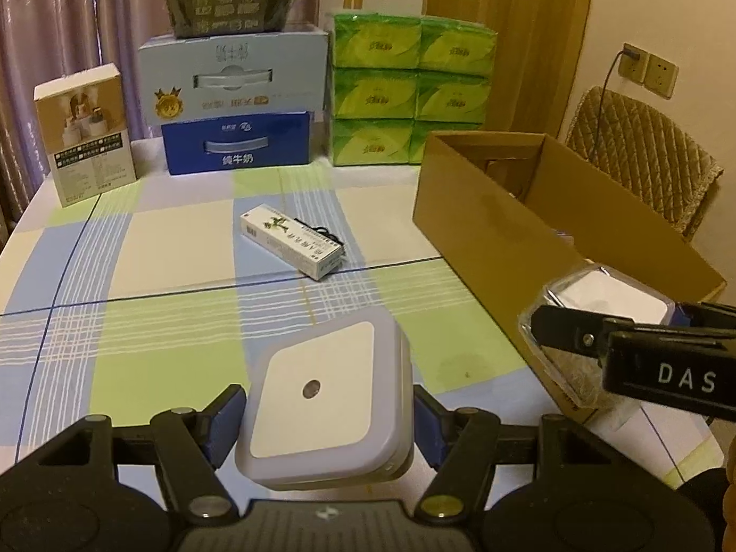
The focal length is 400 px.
Swinging the camera to the right, is the white product box located at (85, 132) lost from view earlier or later than the middle of the current shot?
Answer: earlier
If the camera pans right, will the white product box located at (85, 132) drift toward the middle of the frame?
Answer: no
